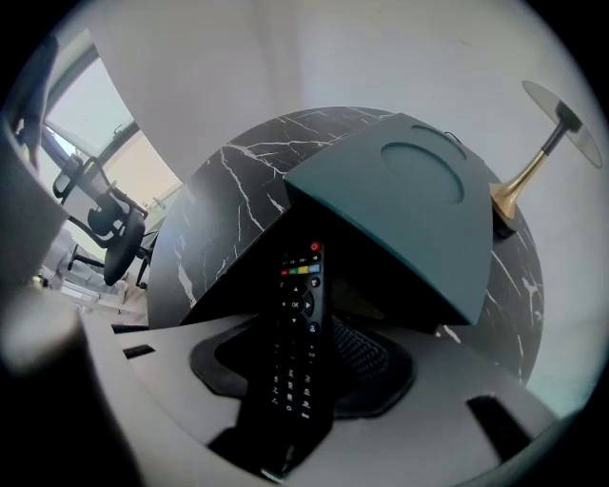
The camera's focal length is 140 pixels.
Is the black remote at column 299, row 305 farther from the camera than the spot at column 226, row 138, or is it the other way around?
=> the spot at column 226, row 138
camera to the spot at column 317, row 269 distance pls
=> 99 mm
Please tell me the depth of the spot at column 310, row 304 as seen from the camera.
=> 94 mm
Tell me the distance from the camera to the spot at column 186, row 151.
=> 868 mm
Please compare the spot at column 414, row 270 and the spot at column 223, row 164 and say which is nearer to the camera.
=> the spot at column 414, row 270
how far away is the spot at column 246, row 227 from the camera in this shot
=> 161 mm
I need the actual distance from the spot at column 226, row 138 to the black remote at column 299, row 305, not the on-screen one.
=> 1465 mm
